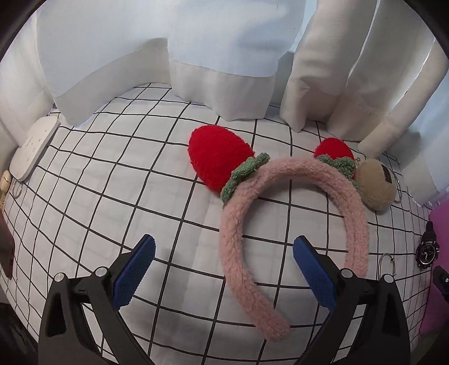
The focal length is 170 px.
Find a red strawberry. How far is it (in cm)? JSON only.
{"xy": [215, 150], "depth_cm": 14.2}
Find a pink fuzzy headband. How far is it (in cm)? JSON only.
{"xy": [318, 173], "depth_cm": 14.3}
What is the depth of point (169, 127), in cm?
19.3
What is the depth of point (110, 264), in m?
0.120
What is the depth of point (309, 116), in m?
0.215
